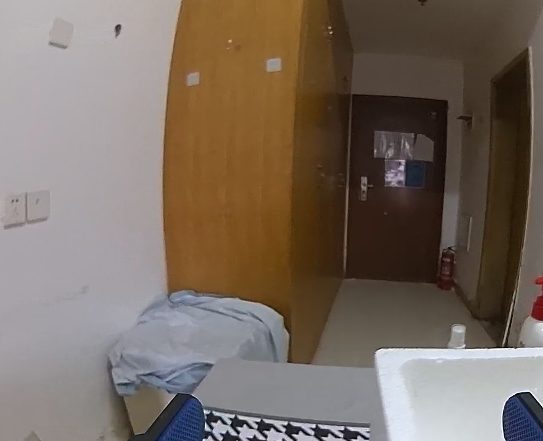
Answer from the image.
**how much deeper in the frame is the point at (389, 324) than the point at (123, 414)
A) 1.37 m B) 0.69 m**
A

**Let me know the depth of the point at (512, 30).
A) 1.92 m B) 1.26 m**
A

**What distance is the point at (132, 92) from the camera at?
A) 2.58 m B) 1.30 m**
B

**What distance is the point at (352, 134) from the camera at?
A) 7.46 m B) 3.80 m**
B

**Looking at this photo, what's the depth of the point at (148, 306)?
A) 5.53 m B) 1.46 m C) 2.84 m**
B

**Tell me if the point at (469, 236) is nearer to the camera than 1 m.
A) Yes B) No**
B

